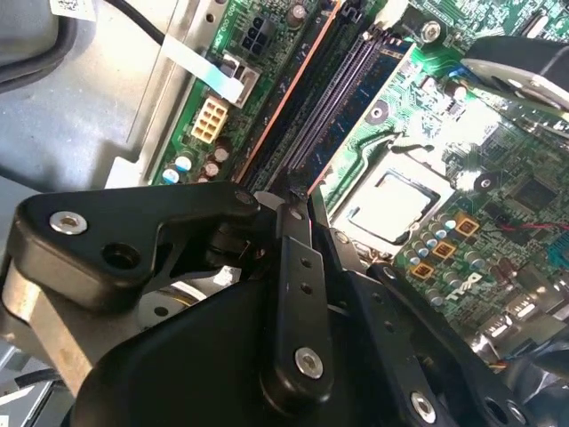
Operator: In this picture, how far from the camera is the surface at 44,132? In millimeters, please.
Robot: The camera is 187 millimeters from the surface at 44,132.
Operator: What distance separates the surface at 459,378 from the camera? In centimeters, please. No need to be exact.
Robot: Approximately 8 centimeters.
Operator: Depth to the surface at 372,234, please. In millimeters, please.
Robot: Looks like 200 millimeters.
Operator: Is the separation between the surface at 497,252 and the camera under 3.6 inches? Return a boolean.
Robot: false
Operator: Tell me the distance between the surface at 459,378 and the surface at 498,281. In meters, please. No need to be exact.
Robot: That's roughly 0.18 meters.
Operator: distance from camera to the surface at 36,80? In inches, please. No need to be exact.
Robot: Estimated at 7 inches.
